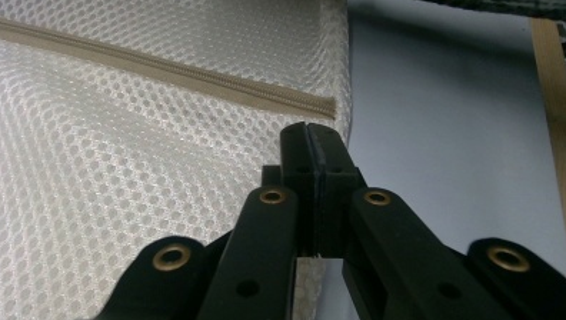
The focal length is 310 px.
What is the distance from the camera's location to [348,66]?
130 millimetres

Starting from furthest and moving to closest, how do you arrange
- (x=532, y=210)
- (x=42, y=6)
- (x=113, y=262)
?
(x=42, y=6) > (x=532, y=210) > (x=113, y=262)

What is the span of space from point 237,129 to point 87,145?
5.0 cm

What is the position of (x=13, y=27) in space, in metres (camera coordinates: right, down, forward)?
(-0.113, -0.056, 0.131)

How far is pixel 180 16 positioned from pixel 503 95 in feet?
0.484

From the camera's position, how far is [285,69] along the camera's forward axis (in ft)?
0.418

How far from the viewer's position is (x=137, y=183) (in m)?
0.099

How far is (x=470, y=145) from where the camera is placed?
121mm

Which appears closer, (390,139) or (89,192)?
(89,192)

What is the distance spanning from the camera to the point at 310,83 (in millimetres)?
124

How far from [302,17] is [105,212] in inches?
4.53

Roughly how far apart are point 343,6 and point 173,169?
10.9 centimetres

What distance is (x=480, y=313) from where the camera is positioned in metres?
0.044

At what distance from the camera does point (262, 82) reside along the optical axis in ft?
0.400

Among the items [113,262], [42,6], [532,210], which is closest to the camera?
[113,262]

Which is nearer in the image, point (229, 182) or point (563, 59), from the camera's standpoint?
point (229, 182)

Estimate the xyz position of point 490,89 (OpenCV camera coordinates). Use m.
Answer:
(0.092, -0.031, 0.135)

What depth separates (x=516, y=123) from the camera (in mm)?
127

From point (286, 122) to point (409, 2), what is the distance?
11.0 centimetres

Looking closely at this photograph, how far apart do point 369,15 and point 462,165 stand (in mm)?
88

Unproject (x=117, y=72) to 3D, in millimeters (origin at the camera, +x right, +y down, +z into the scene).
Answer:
(-65, -34, 121)

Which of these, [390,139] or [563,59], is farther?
[563,59]

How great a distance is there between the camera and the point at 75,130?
0.106m
